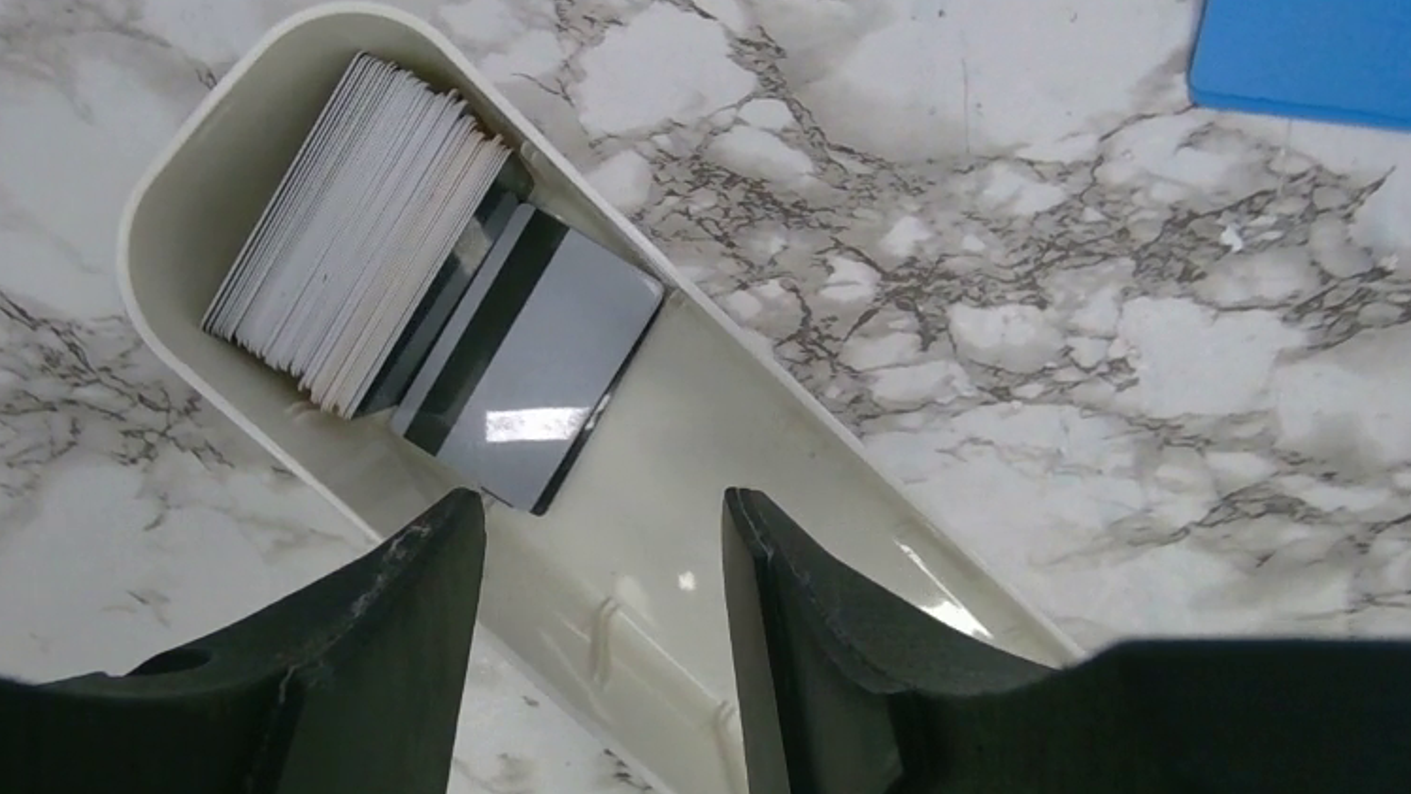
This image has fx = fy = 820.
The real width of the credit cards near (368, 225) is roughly 11.4cm.
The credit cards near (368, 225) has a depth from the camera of 21.4cm.
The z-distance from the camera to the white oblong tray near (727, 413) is 27.7cm.
